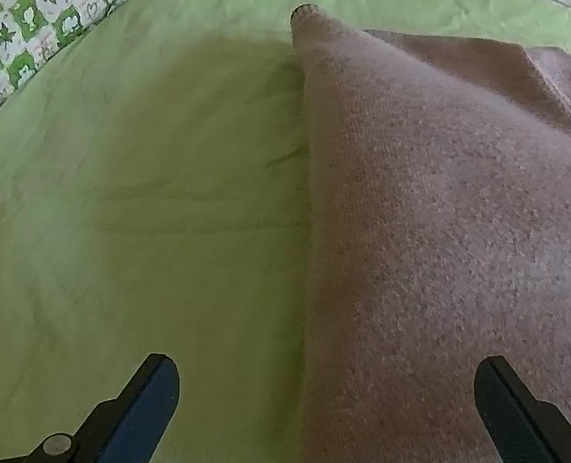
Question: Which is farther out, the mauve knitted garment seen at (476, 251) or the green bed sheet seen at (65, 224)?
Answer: green bed sheet

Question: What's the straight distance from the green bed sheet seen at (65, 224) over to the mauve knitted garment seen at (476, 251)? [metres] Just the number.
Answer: 0.253

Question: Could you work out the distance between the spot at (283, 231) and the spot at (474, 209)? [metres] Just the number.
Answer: 0.109

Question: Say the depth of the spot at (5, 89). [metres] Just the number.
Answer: 0.346

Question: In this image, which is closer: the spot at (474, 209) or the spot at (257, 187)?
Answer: spot at (474, 209)

